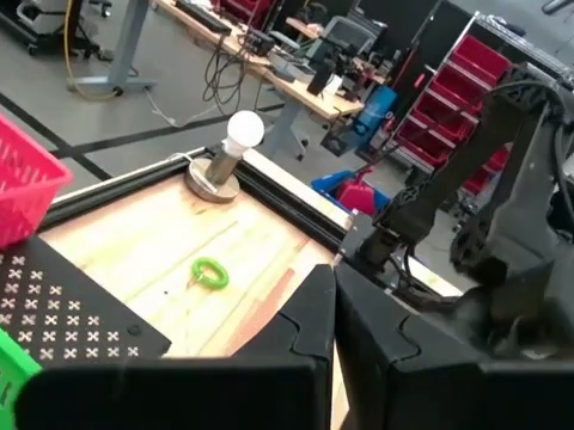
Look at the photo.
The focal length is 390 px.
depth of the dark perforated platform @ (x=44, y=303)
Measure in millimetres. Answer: 236
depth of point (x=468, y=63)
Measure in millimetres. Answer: 3741
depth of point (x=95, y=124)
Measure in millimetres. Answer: 2272
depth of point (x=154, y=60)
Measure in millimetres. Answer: 3506
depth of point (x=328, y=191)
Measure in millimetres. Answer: 2280
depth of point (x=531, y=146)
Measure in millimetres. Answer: 363
